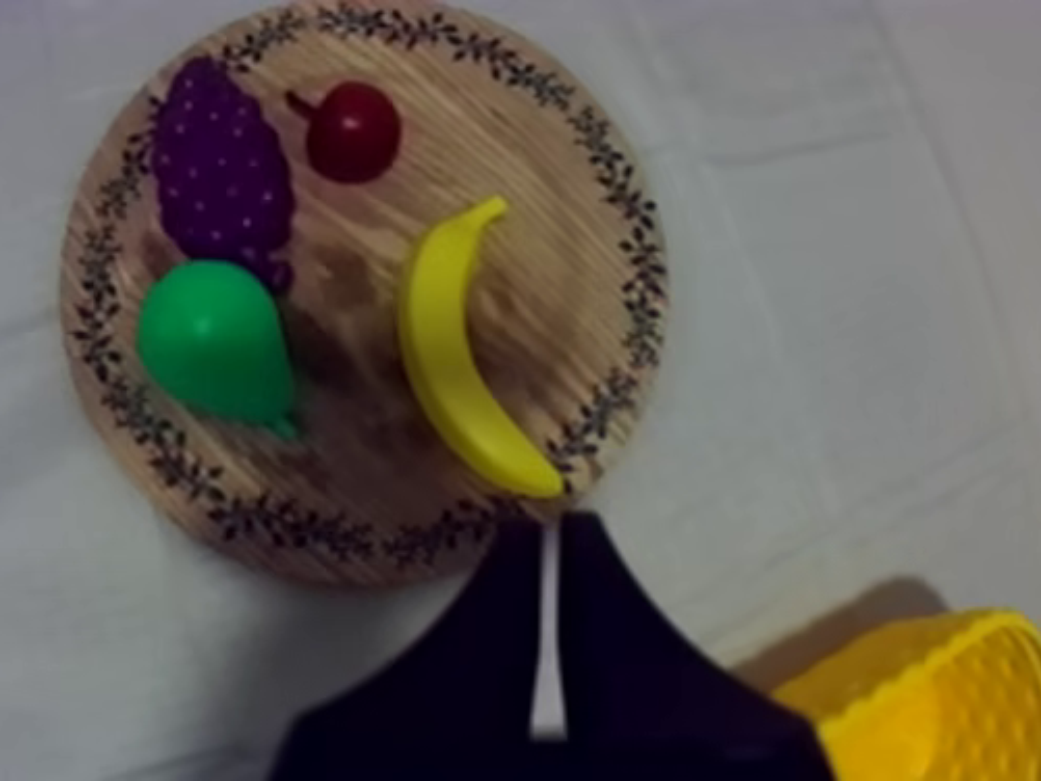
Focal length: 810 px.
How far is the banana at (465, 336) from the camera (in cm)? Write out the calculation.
Physical size ≈ 12.4 cm
Edges: (443, 220), (495, 483)
Apparent size = √((495 - 443)² + (483 - 220)²) = 268 px
Depth = focal length · physical size / apparent size = 810 · 12.4 / 268 = 37.5 cm
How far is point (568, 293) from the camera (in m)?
0.406
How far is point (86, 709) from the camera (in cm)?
30.8
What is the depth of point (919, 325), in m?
0.485
